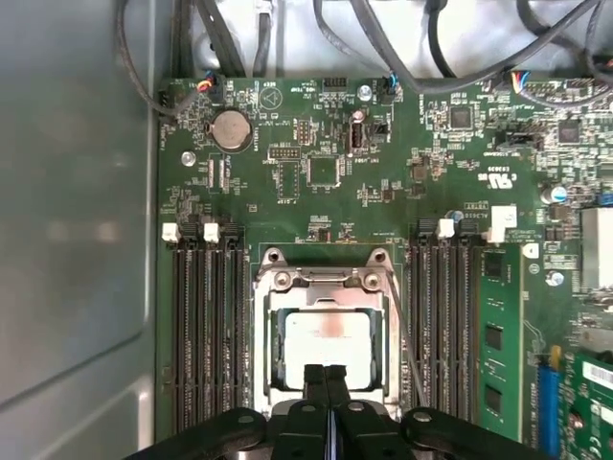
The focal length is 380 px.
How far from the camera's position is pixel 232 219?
0.203 metres

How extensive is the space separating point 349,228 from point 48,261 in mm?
134

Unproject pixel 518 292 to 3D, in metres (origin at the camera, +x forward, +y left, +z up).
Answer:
(0.167, -0.095, -0.026)

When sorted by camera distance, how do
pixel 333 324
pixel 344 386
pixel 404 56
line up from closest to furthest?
pixel 344 386, pixel 333 324, pixel 404 56

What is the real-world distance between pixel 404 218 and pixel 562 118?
3.99 inches

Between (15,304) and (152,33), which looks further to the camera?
(152,33)

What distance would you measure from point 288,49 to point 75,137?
13.3 centimetres

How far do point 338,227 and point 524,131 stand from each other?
0.112 metres

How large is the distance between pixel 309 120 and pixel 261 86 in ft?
0.106

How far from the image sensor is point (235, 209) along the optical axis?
0.203 m

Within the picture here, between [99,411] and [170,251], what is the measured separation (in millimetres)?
80

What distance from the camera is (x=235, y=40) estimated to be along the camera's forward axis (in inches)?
8.75

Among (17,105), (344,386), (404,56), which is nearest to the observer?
(17,105)

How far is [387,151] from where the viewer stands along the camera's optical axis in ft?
0.666

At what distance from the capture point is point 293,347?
192 millimetres

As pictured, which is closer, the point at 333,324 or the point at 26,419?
the point at 26,419

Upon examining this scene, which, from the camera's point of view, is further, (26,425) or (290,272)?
(290,272)

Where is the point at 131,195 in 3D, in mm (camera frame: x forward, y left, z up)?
(180, 82, 19)

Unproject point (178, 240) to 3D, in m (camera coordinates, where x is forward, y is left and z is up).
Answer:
(0.192, 0.063, -0.003)

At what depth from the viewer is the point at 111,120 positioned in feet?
0.529

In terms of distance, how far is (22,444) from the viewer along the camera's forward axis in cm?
11.2

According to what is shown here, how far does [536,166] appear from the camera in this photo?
20.2 cm

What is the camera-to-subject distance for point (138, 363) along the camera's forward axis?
18.6cm
